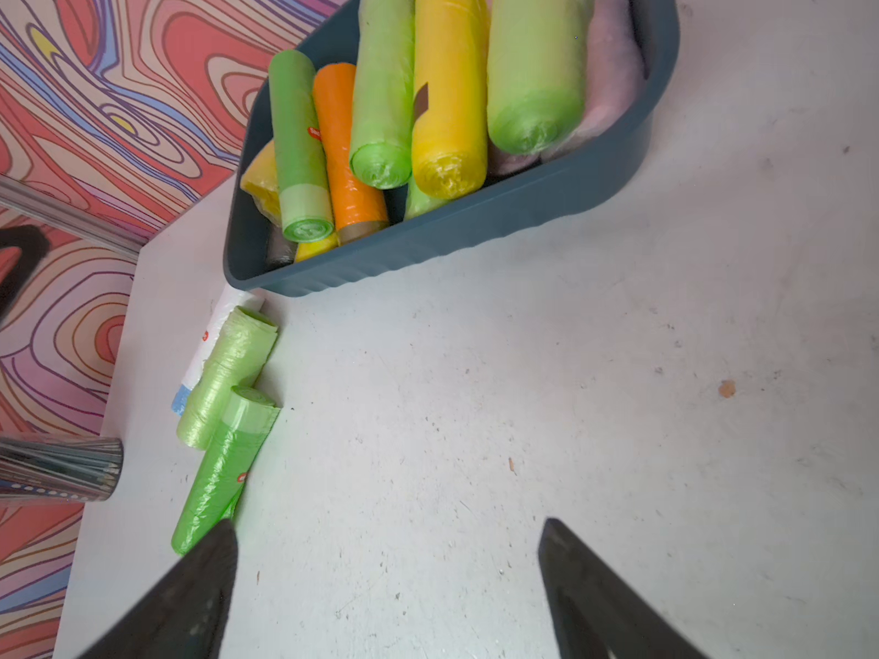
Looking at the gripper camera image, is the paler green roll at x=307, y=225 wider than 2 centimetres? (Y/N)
Y.
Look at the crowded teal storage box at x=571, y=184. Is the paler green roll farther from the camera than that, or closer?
Farther.
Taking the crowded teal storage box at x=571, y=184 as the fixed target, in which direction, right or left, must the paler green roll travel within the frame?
Right.
